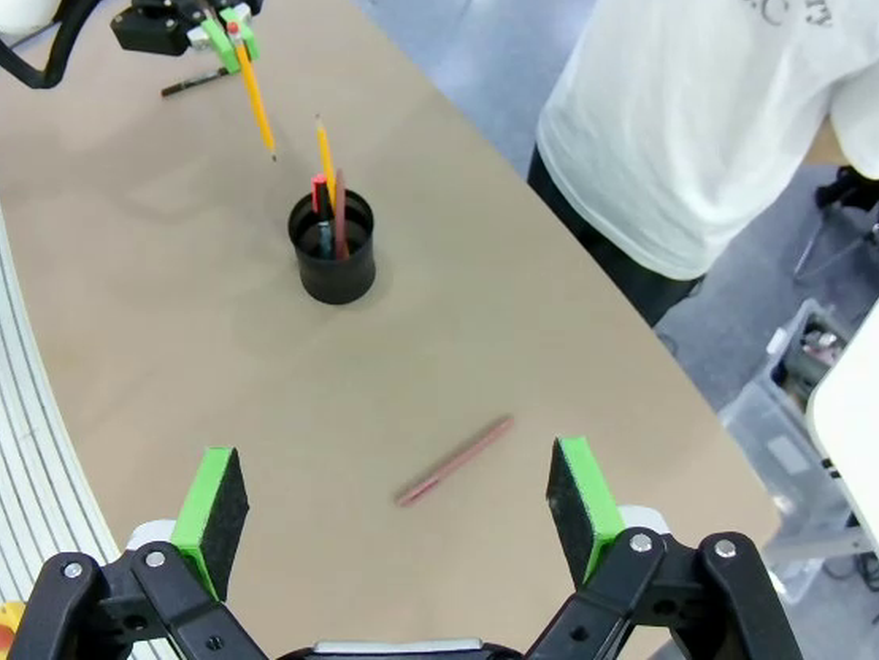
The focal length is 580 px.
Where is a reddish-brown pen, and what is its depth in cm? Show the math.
Position in the image: (454, 459)
Opposite edges: (395, 504), (511, 418)
Span in the image = √((511 − 395)² + (504 − 418)²) = 144 px
Real span ≈ 14.0 cm
Distance = focal length × real span / span in the image = 580 × 14.0 / 144 = 56.4 cm
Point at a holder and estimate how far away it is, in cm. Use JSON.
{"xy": [335, 254], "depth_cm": 58.7}
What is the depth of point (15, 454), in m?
0.658
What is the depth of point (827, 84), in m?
0.416
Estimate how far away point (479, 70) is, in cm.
204.2
